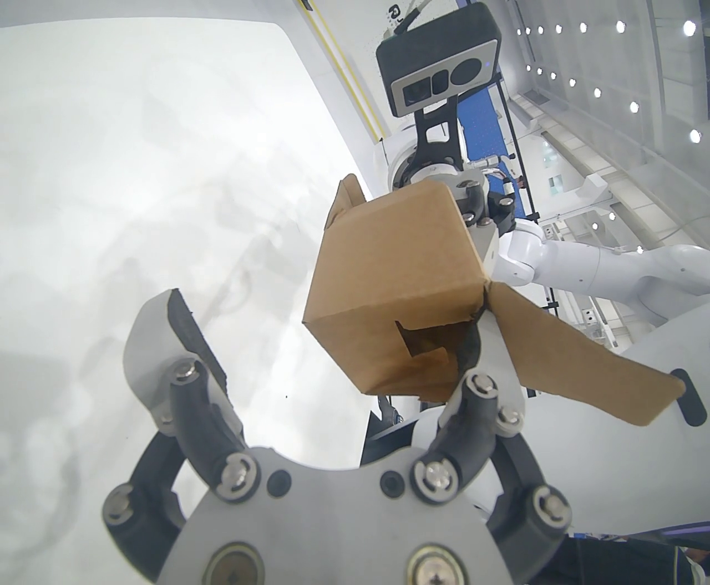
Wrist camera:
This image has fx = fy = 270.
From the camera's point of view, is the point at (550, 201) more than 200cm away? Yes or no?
yes
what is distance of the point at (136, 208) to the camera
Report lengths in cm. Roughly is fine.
22cm
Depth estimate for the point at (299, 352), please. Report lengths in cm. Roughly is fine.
35cm
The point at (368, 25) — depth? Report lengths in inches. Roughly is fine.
86in
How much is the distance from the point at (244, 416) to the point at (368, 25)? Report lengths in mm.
3167mm
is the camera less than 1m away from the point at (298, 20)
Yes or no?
no
